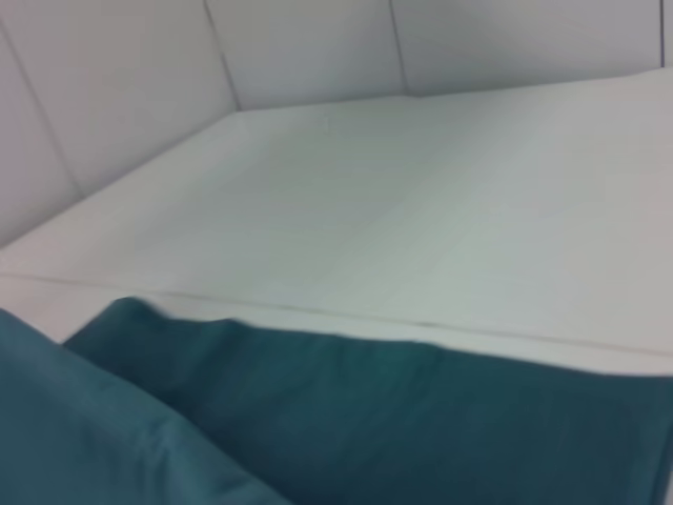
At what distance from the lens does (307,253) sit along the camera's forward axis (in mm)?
652

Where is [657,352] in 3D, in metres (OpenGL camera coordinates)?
(0.197, -0.061, -0.402)

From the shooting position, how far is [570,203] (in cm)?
59.7

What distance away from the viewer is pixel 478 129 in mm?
834

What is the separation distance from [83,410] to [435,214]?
1.228 feet

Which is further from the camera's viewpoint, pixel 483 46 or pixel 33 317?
pixel 483 46

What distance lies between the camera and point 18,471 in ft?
1.473

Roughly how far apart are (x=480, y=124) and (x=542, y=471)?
1.927 ft

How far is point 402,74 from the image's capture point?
1.043m

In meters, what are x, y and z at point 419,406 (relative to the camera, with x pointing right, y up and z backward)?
(0.049, -0.097, -0.411)

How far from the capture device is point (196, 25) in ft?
3.838

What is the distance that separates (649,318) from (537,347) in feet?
0.249

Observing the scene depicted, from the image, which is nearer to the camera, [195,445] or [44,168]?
[195,445]

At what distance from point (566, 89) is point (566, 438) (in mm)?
638

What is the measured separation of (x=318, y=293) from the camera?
22.64 inches

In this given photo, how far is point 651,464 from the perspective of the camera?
1.069ft

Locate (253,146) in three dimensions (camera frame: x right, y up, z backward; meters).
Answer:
(-0.144, 0.177, -1.038)

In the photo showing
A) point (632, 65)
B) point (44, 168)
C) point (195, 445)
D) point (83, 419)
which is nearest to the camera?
point (195, 445)

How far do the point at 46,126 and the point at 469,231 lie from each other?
712 millimetres

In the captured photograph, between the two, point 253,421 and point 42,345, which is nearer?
point 253,421

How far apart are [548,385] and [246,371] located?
0.224m

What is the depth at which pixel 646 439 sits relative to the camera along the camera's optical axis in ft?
1.117

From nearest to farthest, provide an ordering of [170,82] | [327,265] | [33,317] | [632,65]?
1. [327,265]
2. [33,317]
3. [632,65]
4. [170,82]
